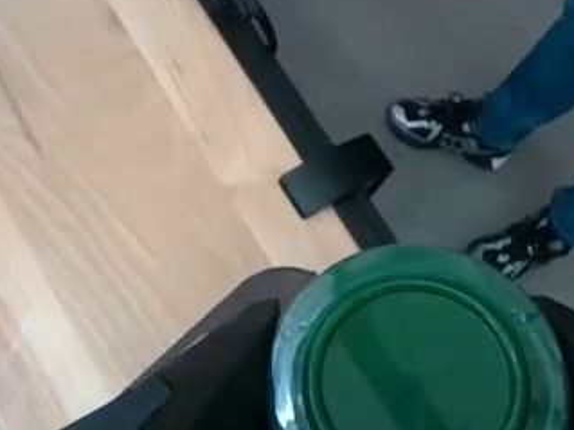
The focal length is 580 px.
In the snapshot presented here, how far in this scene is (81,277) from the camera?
0.919 ft

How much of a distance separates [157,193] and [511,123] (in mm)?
1029

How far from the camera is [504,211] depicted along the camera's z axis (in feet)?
4.13

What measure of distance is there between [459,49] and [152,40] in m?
1.19

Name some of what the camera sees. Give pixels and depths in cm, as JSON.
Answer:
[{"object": "green-lid jar", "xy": [418, 385], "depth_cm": 8.0}]

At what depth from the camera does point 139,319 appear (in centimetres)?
27.7

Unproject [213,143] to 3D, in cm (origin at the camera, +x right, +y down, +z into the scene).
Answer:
(-3.8, -3.8, 31.3)

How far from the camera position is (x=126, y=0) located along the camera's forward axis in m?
0.33

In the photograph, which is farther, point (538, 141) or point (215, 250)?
point (538, 141)

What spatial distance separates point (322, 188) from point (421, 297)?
224mm

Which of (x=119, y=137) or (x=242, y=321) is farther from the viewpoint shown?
(x=119, y=137)

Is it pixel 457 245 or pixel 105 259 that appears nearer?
pixel 105 259

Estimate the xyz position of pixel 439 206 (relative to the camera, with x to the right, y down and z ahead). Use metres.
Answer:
(0.332, -0.019, 1.239)

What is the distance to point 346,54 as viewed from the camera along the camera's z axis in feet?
4.32

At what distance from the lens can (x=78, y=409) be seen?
0.856 feet

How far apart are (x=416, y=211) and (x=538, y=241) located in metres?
0.26

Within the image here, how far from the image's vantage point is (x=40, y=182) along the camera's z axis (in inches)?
11.52

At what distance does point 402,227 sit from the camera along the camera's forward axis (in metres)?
1.21
